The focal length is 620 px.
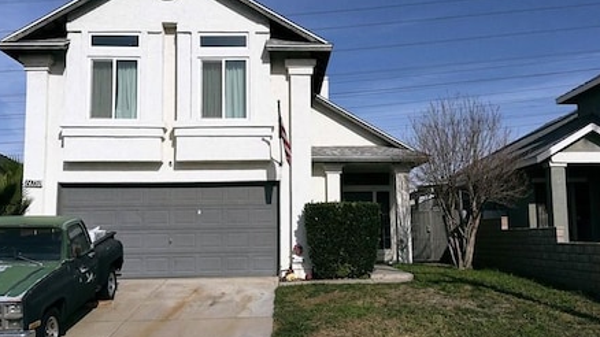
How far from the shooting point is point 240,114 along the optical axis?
1398cm

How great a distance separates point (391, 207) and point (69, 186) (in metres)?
8.64

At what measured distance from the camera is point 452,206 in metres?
15.9

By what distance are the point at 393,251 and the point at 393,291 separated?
230 inches

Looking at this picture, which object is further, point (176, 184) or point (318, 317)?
point (176, 184)

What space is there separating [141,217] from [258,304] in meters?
4.16

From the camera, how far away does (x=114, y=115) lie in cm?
1371

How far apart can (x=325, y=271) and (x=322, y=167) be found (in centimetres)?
419

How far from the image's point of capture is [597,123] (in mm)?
17195

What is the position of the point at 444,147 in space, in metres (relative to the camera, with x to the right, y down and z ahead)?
(3.66, -0.54, 15.67)

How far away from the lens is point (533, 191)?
1830 cm

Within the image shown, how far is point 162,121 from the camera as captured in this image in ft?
45.0

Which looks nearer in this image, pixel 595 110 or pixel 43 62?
pixel 43 62

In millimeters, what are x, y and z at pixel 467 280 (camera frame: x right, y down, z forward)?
(3417, 2275, 12620)

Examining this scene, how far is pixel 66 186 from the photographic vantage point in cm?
1370

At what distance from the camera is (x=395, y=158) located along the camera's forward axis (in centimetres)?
1634

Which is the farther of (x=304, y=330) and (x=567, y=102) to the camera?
(x=567, y=102)

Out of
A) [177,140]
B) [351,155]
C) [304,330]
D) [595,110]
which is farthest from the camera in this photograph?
[595,110]

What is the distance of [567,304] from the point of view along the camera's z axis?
10193mm

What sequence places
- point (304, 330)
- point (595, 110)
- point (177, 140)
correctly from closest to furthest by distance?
point (304, 330) → point (177, 140) → point (595, 110)

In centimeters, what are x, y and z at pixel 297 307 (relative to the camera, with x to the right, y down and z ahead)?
(-4, 237, 1053)

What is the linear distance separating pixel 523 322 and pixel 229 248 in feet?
21.9

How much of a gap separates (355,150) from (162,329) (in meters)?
8.87
